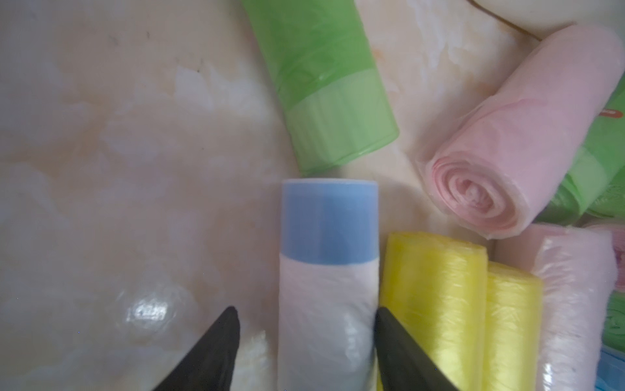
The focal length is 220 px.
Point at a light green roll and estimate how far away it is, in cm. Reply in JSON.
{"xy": [313, 44], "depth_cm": 7.8}
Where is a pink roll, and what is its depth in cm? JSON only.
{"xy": [495, 171], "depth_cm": 10.3}
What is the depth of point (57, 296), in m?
0.09
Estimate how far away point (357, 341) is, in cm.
8.1
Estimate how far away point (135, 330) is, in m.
0.10
